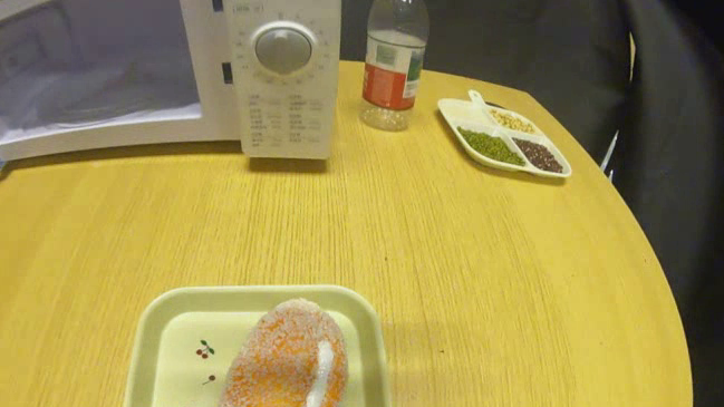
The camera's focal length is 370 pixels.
The spot at pixel (106,183) sits deeper in the scene than the spot at pixel (517,321), by 4.2 centimetres.
Checking the spot at pixel (387,333) against the spot at pixel (366,251), the one with less depth is the spot at pixel (387,333).
In this image, the depth of the spot at pixel (264,298) is roughly 20.9 centimetres.
Of the two, the spot at pixel (115,202) and the spot at pixel (6,292), the farther is the spot at pixel (115,202).
